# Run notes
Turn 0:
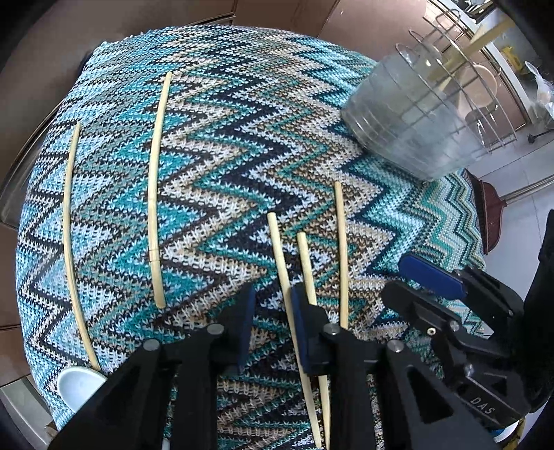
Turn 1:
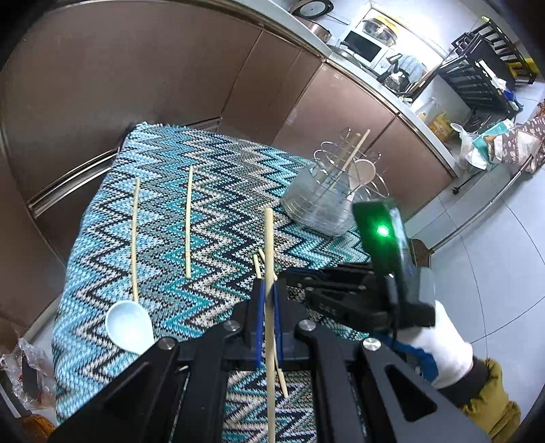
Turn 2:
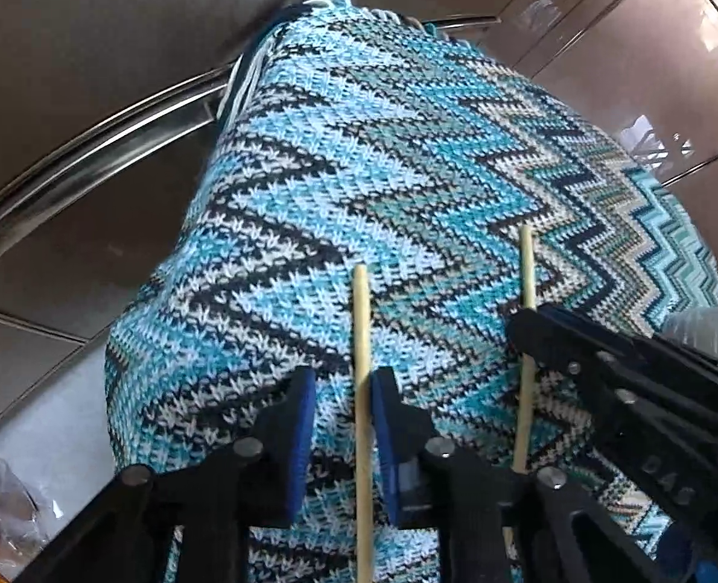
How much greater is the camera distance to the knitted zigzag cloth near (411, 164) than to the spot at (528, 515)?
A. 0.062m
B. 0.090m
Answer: B. 0.090m
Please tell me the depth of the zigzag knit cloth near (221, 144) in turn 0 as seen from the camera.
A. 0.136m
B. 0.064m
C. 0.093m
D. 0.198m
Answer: A. 0.136m
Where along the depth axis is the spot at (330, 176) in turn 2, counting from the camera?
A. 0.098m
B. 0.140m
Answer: B. 0.140m
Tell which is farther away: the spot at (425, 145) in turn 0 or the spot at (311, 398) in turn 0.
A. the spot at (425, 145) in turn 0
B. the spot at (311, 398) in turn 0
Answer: A. the spot at (425, 145) in turn 0
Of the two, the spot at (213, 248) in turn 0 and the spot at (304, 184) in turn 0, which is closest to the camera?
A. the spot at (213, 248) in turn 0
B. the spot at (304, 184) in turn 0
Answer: A. the spot at (213, 248) in turn 0
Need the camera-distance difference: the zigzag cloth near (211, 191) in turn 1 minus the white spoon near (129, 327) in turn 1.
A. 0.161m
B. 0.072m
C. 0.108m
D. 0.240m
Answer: A. 0.161m
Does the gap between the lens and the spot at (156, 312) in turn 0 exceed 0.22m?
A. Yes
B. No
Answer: B. No
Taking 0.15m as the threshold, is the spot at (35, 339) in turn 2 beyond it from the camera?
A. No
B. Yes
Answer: B. Yes
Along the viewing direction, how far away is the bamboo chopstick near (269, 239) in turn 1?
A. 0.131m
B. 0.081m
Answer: A. 0.131m
